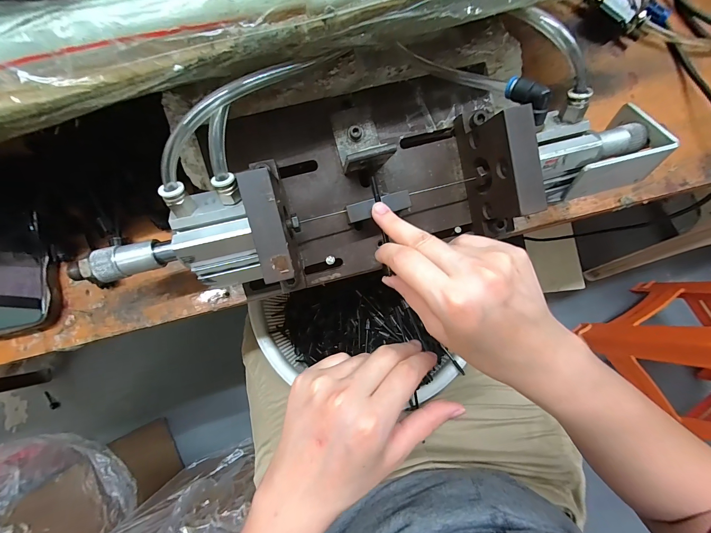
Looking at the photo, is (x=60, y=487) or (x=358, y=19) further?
(x=60, y=487)

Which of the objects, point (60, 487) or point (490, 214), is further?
point (60, 487)

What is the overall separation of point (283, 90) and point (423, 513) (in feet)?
1.237

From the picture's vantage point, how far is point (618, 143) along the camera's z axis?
0.237m

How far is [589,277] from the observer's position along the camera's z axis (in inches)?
42.29

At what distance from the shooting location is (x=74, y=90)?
162 millimetres

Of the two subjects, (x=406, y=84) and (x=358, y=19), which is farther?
(x=406, y=84)

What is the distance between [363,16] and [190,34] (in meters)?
0.095

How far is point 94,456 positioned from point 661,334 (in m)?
1.316

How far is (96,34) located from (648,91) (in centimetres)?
49.1

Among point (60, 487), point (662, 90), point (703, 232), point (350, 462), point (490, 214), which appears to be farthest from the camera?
point (703, 232)

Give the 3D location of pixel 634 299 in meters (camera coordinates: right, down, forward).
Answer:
(0.950, 0.113, 1.037)

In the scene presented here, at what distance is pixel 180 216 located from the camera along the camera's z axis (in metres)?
0.196

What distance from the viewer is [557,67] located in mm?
333

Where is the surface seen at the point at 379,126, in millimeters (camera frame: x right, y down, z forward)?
(20, -118, 256)

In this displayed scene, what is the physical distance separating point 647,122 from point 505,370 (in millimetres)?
231

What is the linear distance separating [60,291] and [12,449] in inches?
26.70

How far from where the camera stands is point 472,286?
16.8 centimetres

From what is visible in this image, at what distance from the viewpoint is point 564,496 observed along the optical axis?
353 mm

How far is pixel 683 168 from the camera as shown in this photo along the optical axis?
0.318 m

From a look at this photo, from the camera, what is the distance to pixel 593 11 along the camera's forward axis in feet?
1.087

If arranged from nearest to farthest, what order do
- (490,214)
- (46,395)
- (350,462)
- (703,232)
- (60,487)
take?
(350,462) → (490,214) → (60,487) → (703,232) → (46,395)

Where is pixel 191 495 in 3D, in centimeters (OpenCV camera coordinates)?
(-29.1, 40.8, 54.1)
